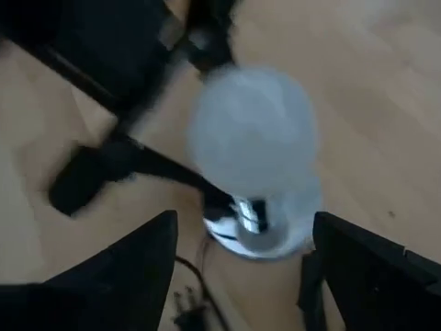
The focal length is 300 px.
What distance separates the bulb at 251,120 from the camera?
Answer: approximately 0.115 m
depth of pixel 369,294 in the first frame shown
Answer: approximately 0.075 m
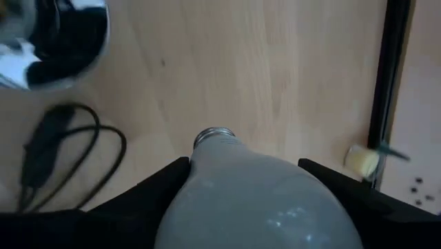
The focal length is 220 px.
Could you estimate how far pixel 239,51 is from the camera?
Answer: approximately 0.230 m
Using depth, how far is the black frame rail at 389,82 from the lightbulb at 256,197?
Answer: approximately 0.408 m
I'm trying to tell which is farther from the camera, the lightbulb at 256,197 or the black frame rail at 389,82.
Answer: the black frame rail
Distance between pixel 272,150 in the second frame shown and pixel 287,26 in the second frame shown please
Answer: approximately 0.152 m
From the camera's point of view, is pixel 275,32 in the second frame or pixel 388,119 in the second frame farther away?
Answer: pixel 388,119 in the second frame
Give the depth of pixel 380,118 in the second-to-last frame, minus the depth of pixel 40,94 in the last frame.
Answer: 0.099 m
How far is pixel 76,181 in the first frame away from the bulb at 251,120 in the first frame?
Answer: approximately 0.109 m
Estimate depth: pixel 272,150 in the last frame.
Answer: approximately 0.300 m
